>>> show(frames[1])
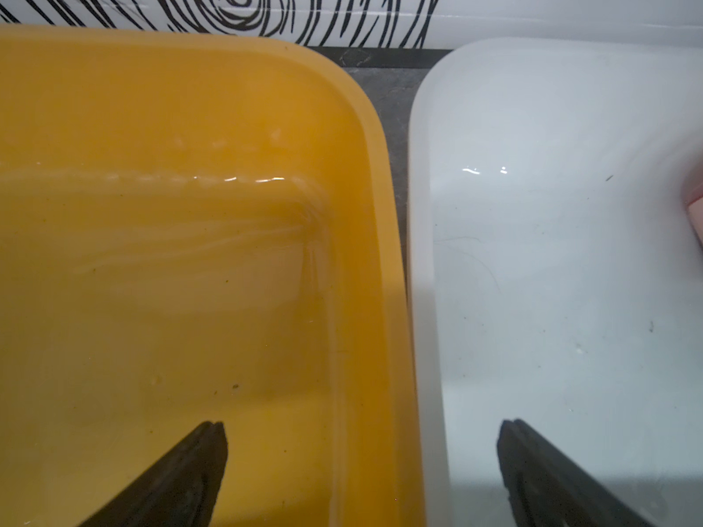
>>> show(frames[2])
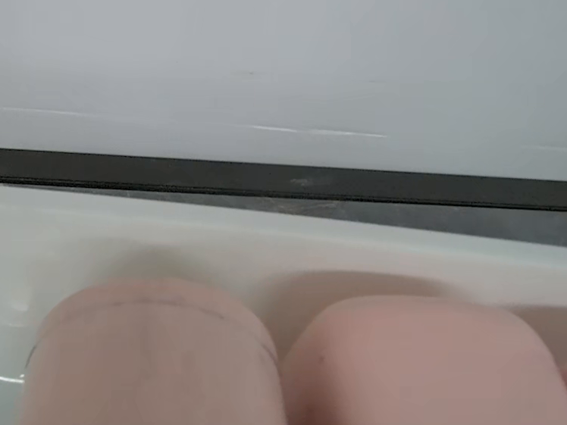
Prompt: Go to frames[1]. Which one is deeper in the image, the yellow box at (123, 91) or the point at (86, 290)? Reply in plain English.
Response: Comparing the yellow box at (123, 91) and the point at (86, 290), the more distant object is the point at (86, 290).

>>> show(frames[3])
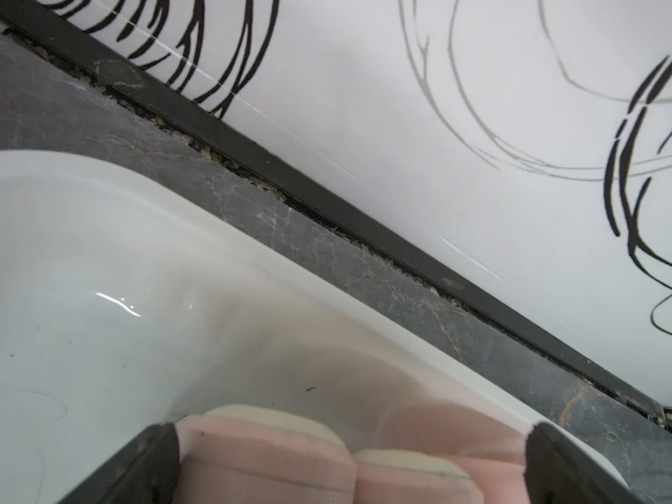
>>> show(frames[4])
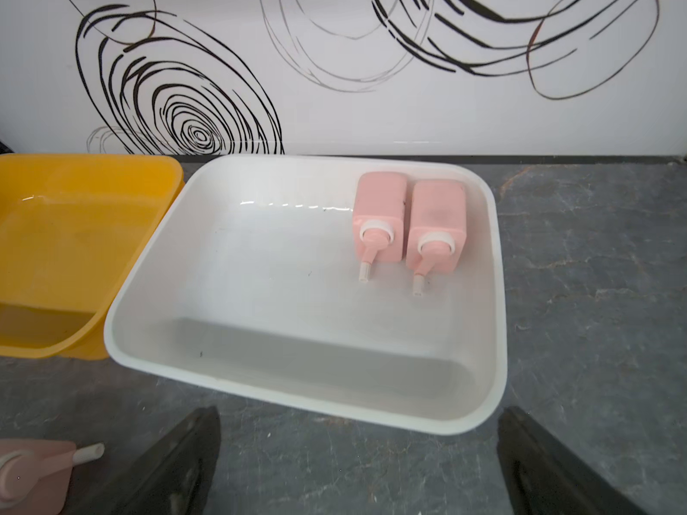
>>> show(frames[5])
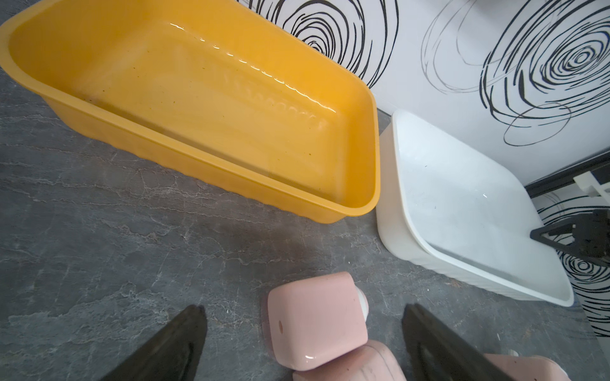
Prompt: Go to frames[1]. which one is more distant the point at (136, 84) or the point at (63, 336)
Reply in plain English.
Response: Comparing how far the point at (136, 84) and the point at (63, 336) are from the camera, the farther is the point at (63, 336).

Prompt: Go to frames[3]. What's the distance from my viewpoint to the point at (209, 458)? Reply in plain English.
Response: Looking through the camera, the point at (209, 458) is about 9.8 cm away.

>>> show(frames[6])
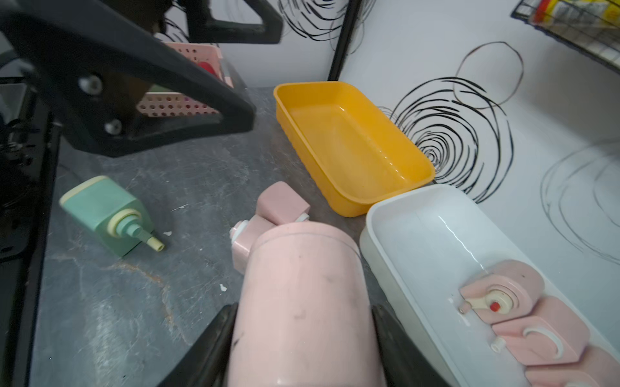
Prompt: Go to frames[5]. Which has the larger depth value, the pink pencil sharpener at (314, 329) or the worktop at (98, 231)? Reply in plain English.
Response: Of the two, the pink pencil sharpener at (314, 329) and the worktop at (98, 231), the farther is the worktop.

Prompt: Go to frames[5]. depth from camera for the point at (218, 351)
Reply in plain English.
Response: In camera coordinates, the point at (218, 351) has a depth of 18.6 cm.

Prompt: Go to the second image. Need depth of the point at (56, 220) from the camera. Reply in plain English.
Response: By my estimate, the point at (56, 220) is 12.5 cm from the camera.

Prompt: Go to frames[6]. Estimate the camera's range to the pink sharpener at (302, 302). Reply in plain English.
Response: The estimated depth of the pink sharpener at (302, 302) from the camera is 6.9 cm.

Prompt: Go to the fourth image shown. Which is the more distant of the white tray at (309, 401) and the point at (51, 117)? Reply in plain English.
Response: Of the pair the white tray at (309, 401) and the point at (51, 117), the one farther out is the point at (51, 117).

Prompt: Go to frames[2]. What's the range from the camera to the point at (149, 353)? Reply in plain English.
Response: The z-distance from the camera to the point at (149, 353) is 8.5 cm.

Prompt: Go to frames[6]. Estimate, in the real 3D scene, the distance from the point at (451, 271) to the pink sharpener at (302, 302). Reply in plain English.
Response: The distance separating the point at (451, 271) and the pink sharpener at (302, 302) is roughly 42.4 cm.

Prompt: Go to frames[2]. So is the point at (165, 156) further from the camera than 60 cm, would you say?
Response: nope

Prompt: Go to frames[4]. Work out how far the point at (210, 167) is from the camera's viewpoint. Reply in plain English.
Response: The z-distance from the camera to the point at (210, 167) is 37.2 cm.

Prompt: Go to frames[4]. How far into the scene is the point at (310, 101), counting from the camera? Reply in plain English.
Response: From the lens, the point at (310, 101) is about 43.1 cm away.

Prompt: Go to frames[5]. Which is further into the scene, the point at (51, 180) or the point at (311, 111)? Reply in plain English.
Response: From the camera's viewpoint, the farther of the point at (51, 180) and the point at (311, 111) is the point at (311, 111).

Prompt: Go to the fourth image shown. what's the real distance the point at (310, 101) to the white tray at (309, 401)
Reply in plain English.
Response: Measured in 3D, the distance from the point at (310, 101) to the white tray at (309, 401) is 38.1 cm.

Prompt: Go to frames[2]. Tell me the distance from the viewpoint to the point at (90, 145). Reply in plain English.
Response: Along the camera's viewing axis, the point at (90, 145) is 26.0 cm out.

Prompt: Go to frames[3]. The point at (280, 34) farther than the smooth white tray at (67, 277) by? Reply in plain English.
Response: Relative to the camera, the point at (280, 34) is deeper than the smooth white tray at (67, 277) by 5.0 cm.

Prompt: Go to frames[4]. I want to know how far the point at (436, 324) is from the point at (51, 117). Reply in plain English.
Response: Measured in 3D, the distance from the point at (436, 324) to the point at (51, 117) is 72.4 cm.

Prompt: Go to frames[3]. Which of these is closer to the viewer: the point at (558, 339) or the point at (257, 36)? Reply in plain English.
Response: Looking at the point at (558, 339) and the point at (257, 36), what sits nearer the lens is the point at (257, 36).

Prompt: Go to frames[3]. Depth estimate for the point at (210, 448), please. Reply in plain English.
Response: Relative to the camera, the point at (210, 448) sits at a depth of 9.9 cm.

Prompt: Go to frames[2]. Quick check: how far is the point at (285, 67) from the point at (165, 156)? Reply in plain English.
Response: Measured in 3D, the distance from the point at (285, 67) to the point at (165, 156) is 7.6 cm.

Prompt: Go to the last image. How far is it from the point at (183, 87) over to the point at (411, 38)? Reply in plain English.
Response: The actual distance between the point at (183, 87) and the point at (411, 38) is close to 66.4 cm.

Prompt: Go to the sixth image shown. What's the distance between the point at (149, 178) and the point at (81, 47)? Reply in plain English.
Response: The direct distance between the point at (149, 178) and the point at (81, 47) works out to 36.0 cm.

